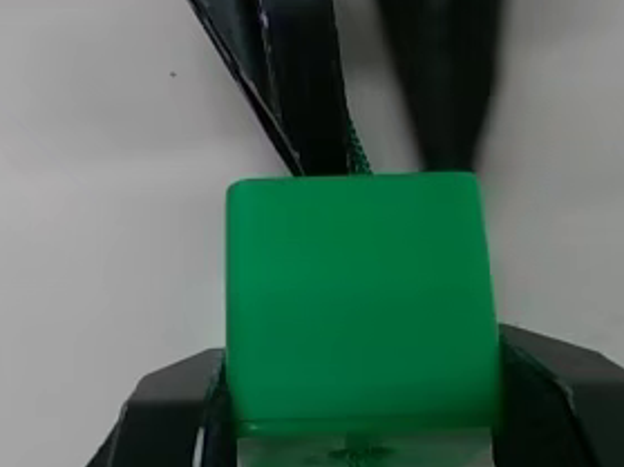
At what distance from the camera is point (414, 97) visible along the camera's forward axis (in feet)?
0.35

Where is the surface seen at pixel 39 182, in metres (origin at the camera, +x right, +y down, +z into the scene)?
(-0.036, -0.007, 0.116)

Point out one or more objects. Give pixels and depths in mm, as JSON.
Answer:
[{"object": "green block", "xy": [358, 316], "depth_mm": 84}]

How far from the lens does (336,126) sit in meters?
0.10

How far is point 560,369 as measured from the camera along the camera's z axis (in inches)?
3.04

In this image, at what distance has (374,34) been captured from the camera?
11.2 centimetres

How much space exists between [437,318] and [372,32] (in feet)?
0.14

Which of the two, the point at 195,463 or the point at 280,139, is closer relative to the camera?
the point at 195,463

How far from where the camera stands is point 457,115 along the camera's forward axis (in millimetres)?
106

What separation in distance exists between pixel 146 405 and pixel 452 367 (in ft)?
0.09

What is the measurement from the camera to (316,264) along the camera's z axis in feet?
0.28

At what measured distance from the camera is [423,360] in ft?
0.27

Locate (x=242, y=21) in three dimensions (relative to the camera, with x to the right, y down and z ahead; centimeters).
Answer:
(-0.8, -2.3, 9.6)

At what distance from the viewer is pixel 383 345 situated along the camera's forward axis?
3.27 inches

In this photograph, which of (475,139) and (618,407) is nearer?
(618,407)
